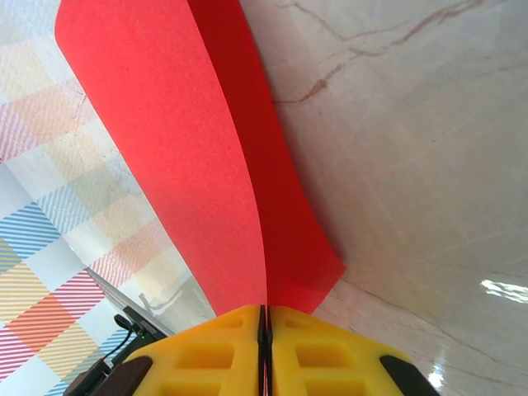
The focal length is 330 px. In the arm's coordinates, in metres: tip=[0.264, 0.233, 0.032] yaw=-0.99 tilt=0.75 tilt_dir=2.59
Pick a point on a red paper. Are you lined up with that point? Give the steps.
Red paper: at (169, 73)
Spot straight below the gripper: (310, 269)
Offset right in the image ≈ -0.042 m
Offset up in the image ≈ 0.056 m
Image right, in the arm's axes = (cos(yaw), sin(yaw)) = (cos(-0.99), sin(-0.99)) = (0.549, -0.836)
Image up, in the arm's axes = (-sin(yaw), cos(yaw)) = (0.836, 0.549)
Move = offset right × image right + offset up × image up = -0.042 × (0.549, -0.836) + 0.056 × (0.836, 0.549) = (0.024, 0.066) m
Target = tip + move = (0.264, 0.233) + (0.024, 0.066) = (0.288, 0.299) m
Length of the move = √(0.024² + 0.066²) = 0.070 m
Lined up (within 0.02 m)? 0.070 ≥ 0.02, so no
